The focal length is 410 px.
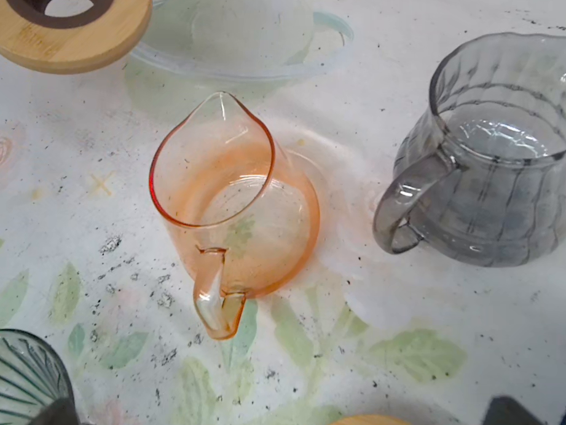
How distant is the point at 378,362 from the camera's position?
9.94 inches

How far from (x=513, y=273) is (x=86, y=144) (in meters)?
0.361

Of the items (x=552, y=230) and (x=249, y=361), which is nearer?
(x=552, y=230)

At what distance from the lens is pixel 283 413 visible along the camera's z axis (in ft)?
0.829

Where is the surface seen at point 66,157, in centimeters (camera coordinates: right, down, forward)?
(-20.2, -4.9, 38.1)

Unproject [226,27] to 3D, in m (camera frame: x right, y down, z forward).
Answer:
(-0.059, -0.176, 0.409)

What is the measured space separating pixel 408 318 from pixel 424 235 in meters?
0.049

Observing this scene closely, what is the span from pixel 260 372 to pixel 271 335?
0.021 meters

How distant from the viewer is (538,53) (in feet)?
0.703

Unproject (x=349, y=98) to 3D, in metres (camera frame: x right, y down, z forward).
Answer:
(0.055, -0.089, 0.338)

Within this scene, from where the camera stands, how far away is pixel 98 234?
33.6cm

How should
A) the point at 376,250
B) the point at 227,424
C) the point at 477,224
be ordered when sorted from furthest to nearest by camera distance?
the point at 376,250
the point at 227,424
the point at 477,224

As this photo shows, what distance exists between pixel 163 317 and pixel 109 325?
0.042m

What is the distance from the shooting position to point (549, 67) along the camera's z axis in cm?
21.8

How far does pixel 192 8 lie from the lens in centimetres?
43.5

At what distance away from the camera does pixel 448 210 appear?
23.1cm

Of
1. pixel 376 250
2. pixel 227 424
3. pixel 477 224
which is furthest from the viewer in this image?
pixel 376 250

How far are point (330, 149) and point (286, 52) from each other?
0.372 feet

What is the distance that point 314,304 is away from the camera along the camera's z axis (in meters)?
0.275

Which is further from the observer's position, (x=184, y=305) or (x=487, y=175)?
(x=184, y=305)

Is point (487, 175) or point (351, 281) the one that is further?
point (351, 281)

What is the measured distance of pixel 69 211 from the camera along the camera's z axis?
1.157ft

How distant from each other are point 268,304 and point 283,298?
0.010 metres
